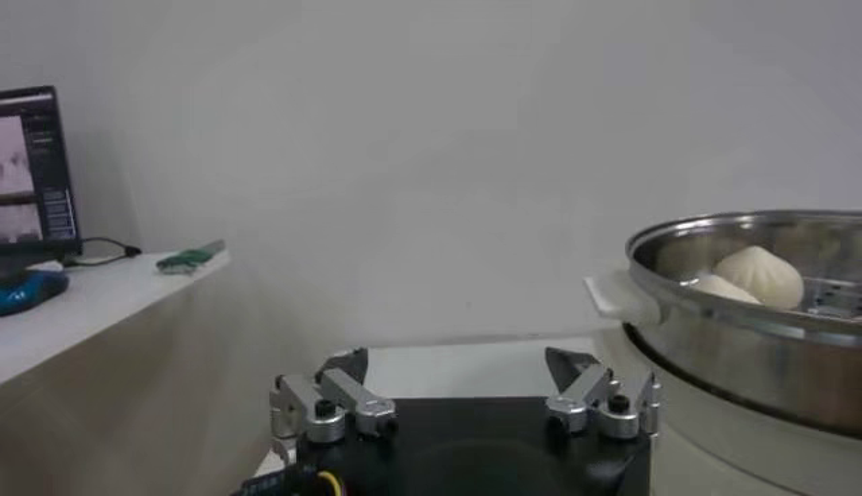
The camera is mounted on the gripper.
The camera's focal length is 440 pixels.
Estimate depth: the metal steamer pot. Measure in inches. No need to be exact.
That's 10 in.
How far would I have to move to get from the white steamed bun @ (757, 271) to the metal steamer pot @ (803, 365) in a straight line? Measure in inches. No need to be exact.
Approximately 7 in.
